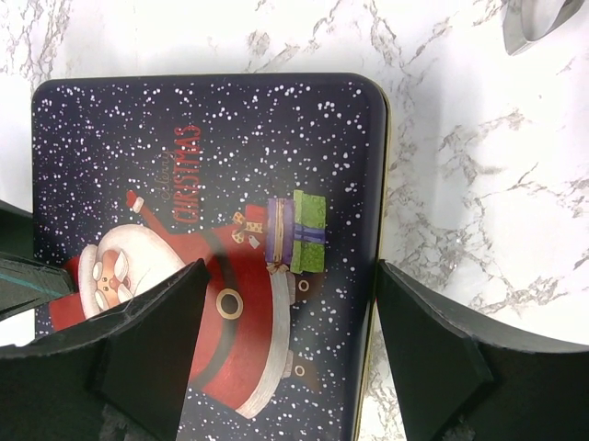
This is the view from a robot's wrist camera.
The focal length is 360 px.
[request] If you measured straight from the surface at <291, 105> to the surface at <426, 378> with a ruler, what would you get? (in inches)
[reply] About 4.0 in, straight-line.
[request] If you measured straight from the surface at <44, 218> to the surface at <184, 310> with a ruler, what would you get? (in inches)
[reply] About 4.4 in, straight-line.
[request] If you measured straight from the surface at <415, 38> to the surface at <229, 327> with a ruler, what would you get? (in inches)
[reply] About 6.3 in, straight-line.
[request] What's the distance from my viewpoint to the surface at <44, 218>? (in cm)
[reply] The surface at <44, 218> sits about 17.9 cm away.
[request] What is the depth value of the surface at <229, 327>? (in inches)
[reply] It's 6.0 in away.
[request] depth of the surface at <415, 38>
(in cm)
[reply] I'd estimate 17.1 cm.
